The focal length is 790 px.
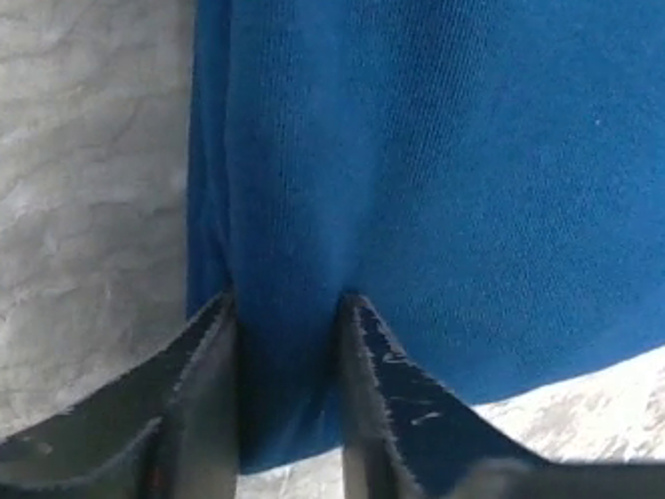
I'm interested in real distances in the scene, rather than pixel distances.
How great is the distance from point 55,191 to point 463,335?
0.278 feet

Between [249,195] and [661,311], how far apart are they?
0.118m

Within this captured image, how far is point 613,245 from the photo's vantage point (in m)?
0.172

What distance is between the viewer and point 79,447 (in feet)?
0.249

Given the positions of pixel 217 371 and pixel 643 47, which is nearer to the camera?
pixel 217 371

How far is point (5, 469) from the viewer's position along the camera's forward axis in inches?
2.64

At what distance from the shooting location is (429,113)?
0.138 m

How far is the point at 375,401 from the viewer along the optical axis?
0.093 m

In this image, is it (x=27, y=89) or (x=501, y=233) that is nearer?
(x=27, y=89)

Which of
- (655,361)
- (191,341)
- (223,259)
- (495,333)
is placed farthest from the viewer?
(655,361)

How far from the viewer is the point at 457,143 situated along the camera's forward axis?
143 mm

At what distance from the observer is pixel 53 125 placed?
128mm

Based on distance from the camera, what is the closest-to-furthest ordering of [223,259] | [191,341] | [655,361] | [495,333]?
[191,341], [223,259], [495,333], [655,361]

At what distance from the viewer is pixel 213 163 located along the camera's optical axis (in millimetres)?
135

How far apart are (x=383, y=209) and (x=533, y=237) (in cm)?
3.6

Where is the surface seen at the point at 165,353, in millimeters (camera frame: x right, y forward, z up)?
(-23, 109, -14)

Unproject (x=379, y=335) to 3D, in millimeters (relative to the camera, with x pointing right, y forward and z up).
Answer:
(7, 120, -13)

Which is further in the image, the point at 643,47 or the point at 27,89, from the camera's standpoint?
the point at 643,47

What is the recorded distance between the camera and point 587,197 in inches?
6.40

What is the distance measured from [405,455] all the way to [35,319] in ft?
0.298

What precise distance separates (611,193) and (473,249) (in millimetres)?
35

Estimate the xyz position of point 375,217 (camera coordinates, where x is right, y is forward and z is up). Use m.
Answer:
(0.008, 0.143, 0.006)
